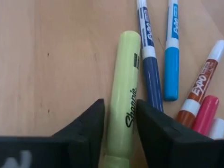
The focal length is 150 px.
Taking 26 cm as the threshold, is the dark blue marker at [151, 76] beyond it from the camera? no
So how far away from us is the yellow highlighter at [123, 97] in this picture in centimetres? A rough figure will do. 10
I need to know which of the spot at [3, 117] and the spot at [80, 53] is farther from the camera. spot at [80, 53]
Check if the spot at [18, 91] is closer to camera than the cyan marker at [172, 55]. yes
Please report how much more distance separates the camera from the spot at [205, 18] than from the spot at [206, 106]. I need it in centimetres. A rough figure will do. 6
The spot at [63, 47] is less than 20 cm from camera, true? yes
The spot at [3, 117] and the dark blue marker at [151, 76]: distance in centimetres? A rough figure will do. 10
